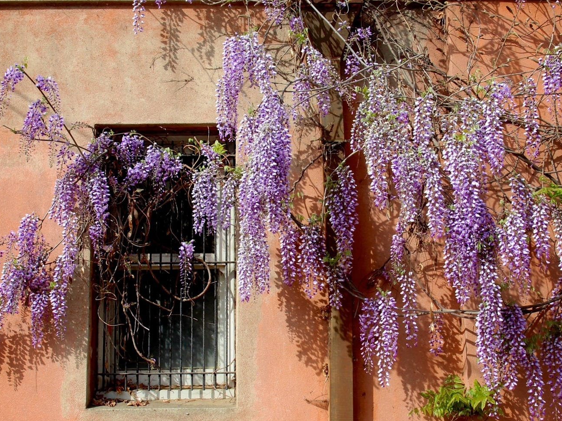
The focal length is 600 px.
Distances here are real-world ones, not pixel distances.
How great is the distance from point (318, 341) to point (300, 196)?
819 millimetres

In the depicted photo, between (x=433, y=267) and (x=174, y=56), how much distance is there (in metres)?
1.95

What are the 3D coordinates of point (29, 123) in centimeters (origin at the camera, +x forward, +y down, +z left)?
(328, -48, 140)

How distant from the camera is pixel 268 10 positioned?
3493 mm

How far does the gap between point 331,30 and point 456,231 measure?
1436 millimetres

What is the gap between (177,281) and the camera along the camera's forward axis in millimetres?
3511

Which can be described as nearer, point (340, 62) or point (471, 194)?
point (471, 194)

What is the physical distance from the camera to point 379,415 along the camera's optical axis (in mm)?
3320

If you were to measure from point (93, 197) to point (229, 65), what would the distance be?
1048 millimetres

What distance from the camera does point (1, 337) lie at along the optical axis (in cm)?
328

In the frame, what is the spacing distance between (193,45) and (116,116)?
627mm

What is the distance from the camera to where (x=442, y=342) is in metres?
3.37

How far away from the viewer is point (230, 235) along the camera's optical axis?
11.5ft

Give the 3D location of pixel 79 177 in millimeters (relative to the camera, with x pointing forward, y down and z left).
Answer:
(3309, -183, 1127)

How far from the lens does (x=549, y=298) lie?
3.32 metres

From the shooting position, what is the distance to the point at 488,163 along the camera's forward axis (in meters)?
3.42

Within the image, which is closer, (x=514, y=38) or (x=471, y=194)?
(x=471, y=194)

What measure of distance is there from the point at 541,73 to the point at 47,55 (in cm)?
287

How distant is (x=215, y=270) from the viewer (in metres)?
3.48

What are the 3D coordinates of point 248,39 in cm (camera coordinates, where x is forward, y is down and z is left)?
(331, -95, 18)
